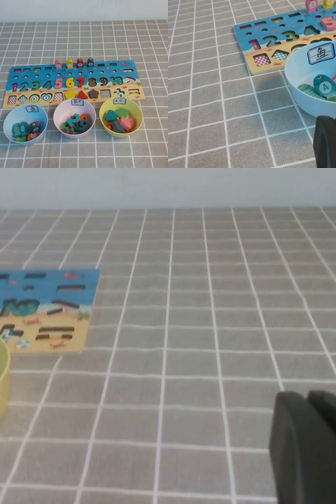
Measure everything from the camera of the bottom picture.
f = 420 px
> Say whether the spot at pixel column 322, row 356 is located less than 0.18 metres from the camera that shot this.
No.
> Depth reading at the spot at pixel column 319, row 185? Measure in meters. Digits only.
0.719
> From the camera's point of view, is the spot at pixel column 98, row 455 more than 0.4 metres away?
No.
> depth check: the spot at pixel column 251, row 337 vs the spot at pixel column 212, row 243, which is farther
spot at pixel column 212, row 243
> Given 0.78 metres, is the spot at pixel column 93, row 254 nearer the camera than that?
Yes.
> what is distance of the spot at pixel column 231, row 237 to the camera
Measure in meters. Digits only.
0.621
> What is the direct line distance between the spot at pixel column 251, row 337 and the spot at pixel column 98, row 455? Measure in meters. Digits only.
0.191
